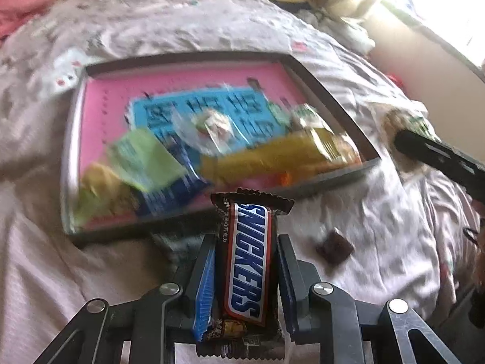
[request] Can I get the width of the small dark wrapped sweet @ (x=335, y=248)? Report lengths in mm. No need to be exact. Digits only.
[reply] 27
